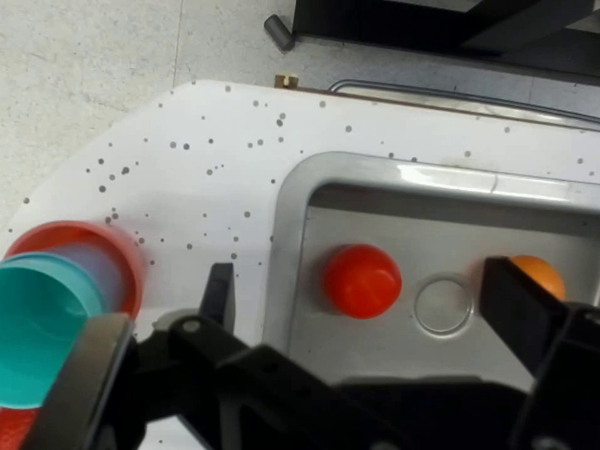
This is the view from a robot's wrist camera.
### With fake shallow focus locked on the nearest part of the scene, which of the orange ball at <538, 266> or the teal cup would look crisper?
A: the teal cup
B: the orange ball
A

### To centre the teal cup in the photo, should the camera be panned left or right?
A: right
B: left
B

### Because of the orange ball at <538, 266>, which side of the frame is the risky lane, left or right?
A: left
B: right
B

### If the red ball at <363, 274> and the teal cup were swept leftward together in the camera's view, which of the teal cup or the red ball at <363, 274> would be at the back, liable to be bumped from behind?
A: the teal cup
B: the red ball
B

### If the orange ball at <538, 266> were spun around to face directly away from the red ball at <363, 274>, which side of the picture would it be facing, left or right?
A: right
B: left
A

